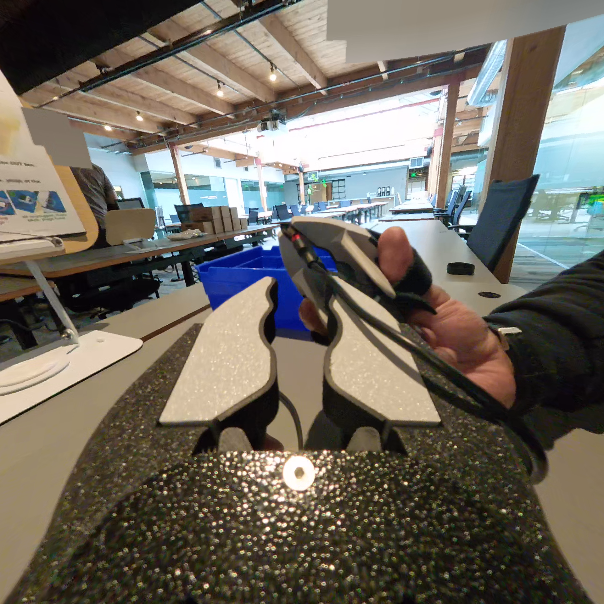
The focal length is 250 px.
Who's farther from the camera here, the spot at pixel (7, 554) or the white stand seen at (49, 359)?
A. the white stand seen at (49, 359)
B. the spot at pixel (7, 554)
A
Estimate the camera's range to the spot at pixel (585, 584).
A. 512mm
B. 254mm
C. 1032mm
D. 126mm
D
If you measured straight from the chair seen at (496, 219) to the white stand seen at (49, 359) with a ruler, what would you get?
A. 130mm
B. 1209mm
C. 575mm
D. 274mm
B
